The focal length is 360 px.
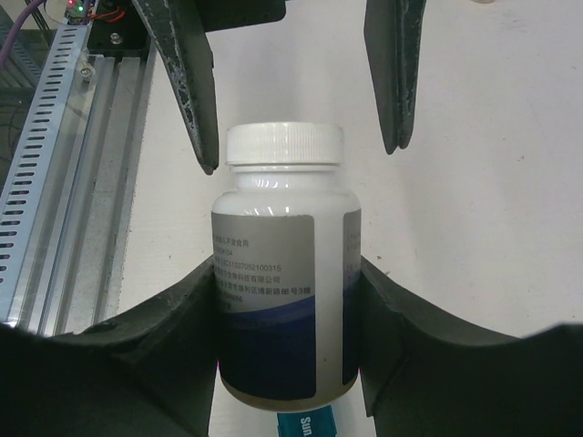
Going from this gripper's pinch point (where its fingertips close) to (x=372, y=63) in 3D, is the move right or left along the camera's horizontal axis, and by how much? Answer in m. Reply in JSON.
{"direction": "right", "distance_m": 0.035}

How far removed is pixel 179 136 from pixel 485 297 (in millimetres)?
338

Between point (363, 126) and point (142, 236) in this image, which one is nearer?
point (142, 236)

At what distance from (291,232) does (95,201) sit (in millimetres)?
311

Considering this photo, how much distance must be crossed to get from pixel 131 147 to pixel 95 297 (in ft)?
0.515

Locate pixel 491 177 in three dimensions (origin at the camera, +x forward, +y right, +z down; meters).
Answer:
(0.371, 0.209, -0.045)

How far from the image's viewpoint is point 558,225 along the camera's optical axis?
350 millimetres

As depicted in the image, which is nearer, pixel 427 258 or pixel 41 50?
pixel 427 258

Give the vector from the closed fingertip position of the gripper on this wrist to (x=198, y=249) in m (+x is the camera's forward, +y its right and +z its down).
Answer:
(0.174, -0.085, 0.009)

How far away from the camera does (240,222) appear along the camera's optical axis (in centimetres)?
10.1

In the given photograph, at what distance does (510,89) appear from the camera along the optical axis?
1.396 feet

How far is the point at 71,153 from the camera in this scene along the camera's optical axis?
36.5cm

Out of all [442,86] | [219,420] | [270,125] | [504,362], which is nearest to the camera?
[504,362]

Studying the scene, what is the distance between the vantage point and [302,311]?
102 millimetres

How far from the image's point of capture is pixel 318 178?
10.5 centimetres

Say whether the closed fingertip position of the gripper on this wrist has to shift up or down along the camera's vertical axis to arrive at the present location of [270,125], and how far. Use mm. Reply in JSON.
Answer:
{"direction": "up", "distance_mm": 45}

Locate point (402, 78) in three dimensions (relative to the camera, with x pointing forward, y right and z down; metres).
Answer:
(0.122, 0.038, -0.049)

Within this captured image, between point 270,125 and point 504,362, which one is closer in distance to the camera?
point 504,362

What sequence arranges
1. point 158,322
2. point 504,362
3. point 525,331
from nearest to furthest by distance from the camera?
point 504,362, point 158,322, point 525,331

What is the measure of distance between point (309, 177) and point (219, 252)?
1.41 inches

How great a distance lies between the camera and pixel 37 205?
338 mm

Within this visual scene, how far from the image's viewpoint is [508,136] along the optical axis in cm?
39.5

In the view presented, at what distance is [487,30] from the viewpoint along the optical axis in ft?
1.542

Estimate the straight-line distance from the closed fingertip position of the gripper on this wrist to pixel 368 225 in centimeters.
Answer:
20.6

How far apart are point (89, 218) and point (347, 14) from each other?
1.331ft

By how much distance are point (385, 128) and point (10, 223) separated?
0.359 metres

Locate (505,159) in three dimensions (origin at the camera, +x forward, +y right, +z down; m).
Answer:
(0.381, 0.230, -0.066)
